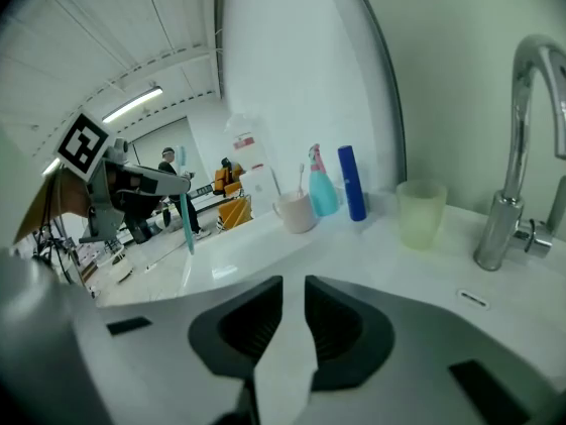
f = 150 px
| grip width for the tan cup located at <293, 208> | 8 cm. |
| depth at the tan cup located at <293, 208> | 36 cm. |
